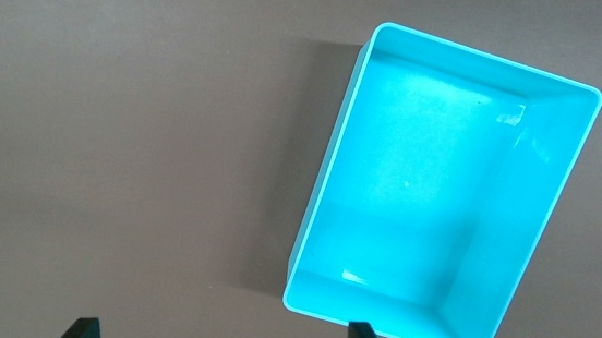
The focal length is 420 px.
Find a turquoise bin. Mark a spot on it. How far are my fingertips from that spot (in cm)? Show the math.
Where the fingertips would meet: pixel (227, 330), depth ~ 16.4 cm
Turquoise bin: pixel (455, 145), depth ~ 52.7 cm
Forward = object depth - fingertip depth = 52.7 - 16.4 = 36.3 cm
Right of the fingertips ~ 26.1 cm
Down from the fingertips ~ -9.9 cm
Distance = sqrt(forward**2 + right**2 + down**2) = sqrt(36.3**2 + 26.1**2 + (-9.9)**2) = 45.8 cm
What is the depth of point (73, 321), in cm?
59.0
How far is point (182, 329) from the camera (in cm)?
58.7
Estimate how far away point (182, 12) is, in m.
0.509
